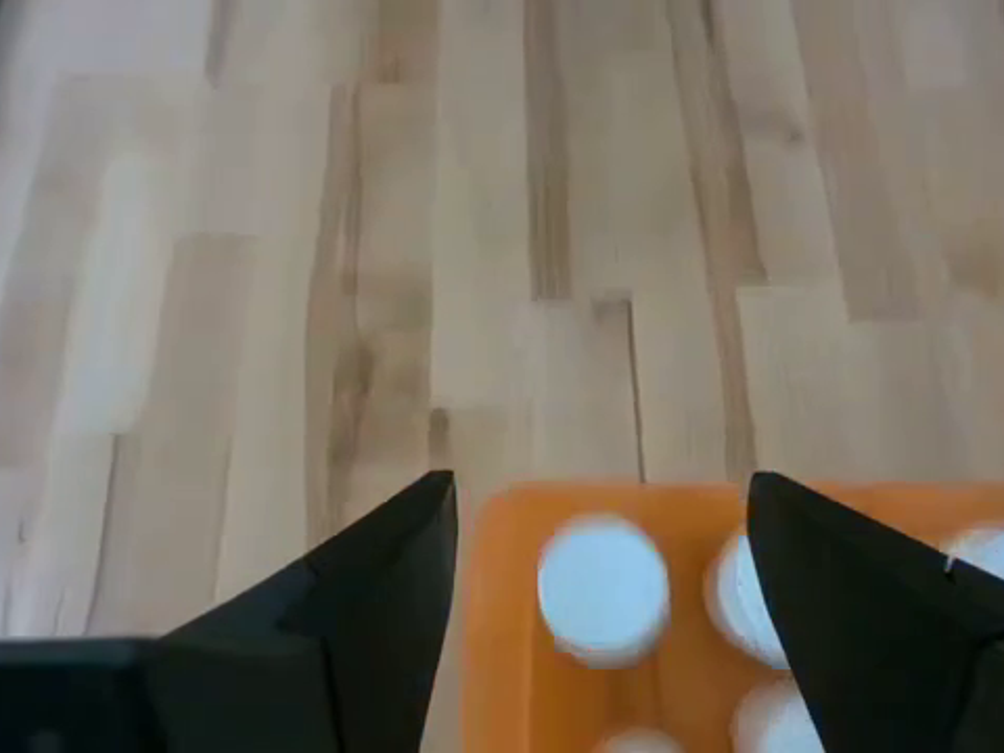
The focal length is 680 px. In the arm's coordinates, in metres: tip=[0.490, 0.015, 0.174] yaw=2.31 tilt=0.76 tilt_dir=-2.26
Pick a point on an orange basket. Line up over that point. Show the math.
Orange basket: at (544, 703)
Spot straight below the gripper: (621, 573)
Error right in the picture: about -0.031 m
Error up in the picture: about -0.035 m
Picture right, in the arm's axes = (cos(yaw), sin(yaw)) = (cos(2.31), sin(2.31)) = (-0.674, 0.739)
Picture up, in the arm's axes = (-sin(yaw), cos(yaw)) = (-0.739, -0.674)
Move = error right * picture right + error up * picture up = -0.031 * (-0.674, 0.739) + (-0.035) * (-0.739, -0.674) = (0.047, 0.001) m
New position = tip + move = (0.490, 0.015) + (0.047, 0.001) = (0.537, 0.016) m
Distance to move = sqrt(0.047^2 + 0.001^2) = 0.047 m
Lined up to begin with (within 0.02 m)? 0.047 >= 0.02, so no
